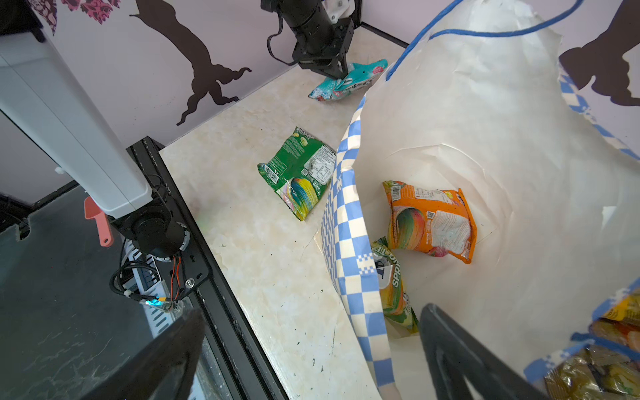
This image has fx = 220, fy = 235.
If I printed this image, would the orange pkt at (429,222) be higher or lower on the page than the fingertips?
higher
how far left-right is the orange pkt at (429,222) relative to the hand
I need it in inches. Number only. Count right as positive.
7.3
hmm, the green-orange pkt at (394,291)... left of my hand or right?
right
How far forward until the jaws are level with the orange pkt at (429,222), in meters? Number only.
0.223
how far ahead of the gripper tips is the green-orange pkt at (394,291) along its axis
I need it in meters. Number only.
0.125
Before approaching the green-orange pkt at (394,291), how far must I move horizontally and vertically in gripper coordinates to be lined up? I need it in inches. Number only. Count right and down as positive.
[4.0, 5.2]
